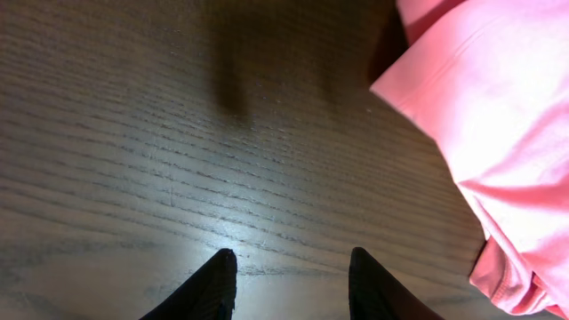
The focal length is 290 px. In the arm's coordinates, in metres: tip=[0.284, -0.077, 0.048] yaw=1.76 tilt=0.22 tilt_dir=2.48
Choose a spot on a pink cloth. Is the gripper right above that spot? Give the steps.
Pink cloth: at (475, 84)
Spot straight below the gripper: (266, 189)
Offset right in the image ≈ 0.106 m
Offset up in the image ≈ 0.055 m
Image right, in the arm's axes = (cos(yaw), sin(yaw)) = (cos(1.76), sin(1.76)) = (-0.188, 0.982)
Image up, in the arm's axes = (-sin(yaw), cos(yaw)) = (-0.982, -0.188)
Move = offset right · image right + offset up · image up = 0.106 · (-0.188, 0.982) + 0.055 · (-0.982, -0.188) = (-0.074, 0.094) m
Target = tip + move = (0.284, -0.077) + (-0.074, 0.094) = (0.210, 0.017) m
Length of the move = √((-0.074)² + 0.094²) = 0.120 m
Lined up (within 0.02 m)? 0.120 ≥ 0.02, so no
